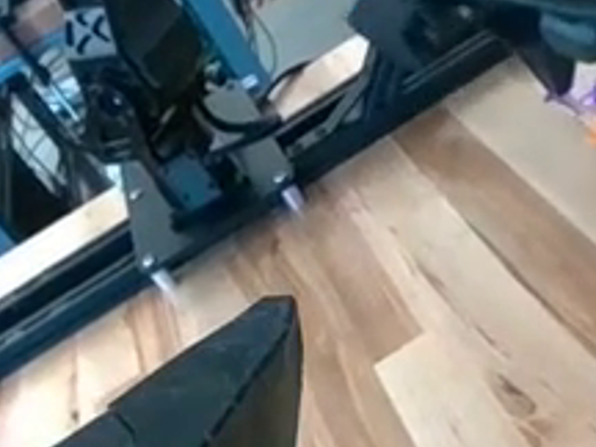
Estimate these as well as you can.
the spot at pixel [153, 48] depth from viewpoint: 579 millimetres
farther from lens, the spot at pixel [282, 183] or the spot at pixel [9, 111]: the spot at pixel [9, 111]
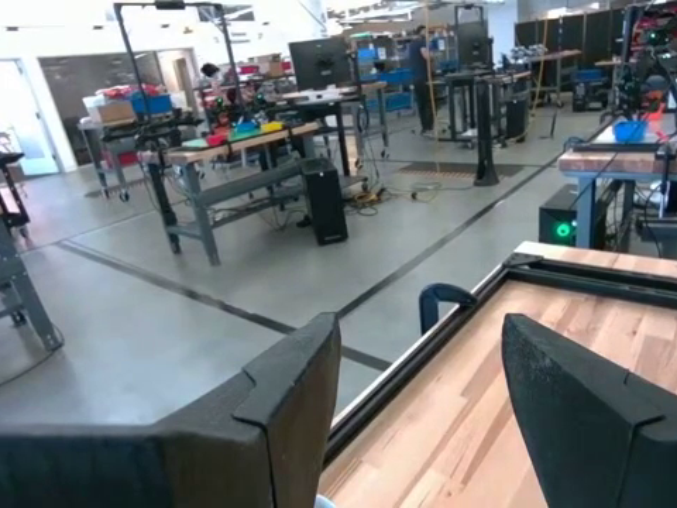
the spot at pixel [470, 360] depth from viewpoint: 630 millimetres
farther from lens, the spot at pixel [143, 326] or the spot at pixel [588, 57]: the spot at pixel [588, 57]
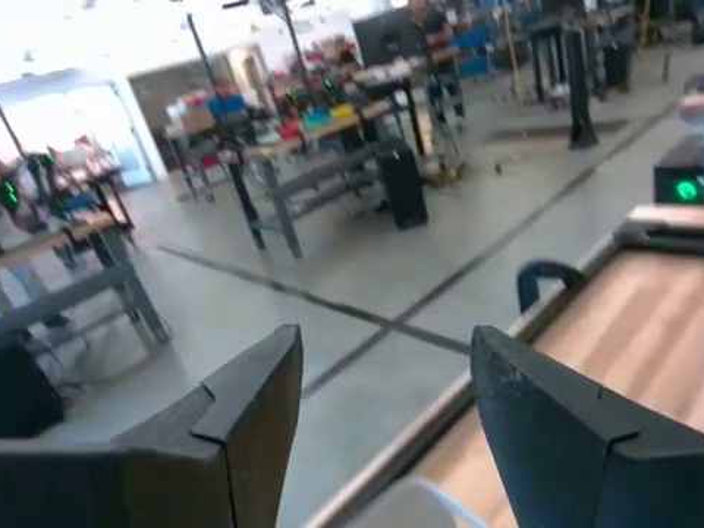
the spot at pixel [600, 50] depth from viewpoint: 5424 millimetres
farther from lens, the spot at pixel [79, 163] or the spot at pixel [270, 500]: the spot at pixel [79, 163]
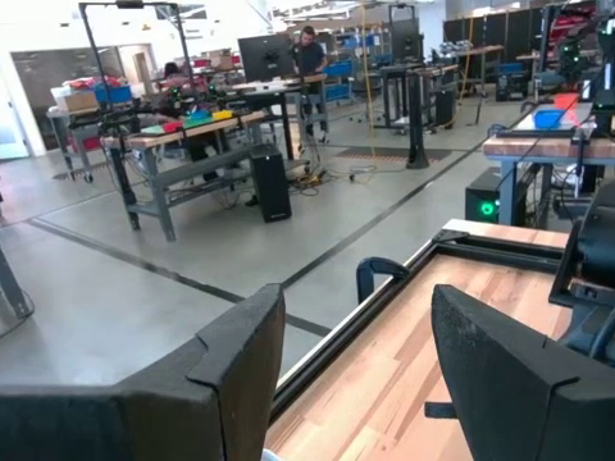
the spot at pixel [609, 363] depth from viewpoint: 205 millimetres
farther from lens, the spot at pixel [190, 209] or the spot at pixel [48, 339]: the spot at pixel [190, 209]
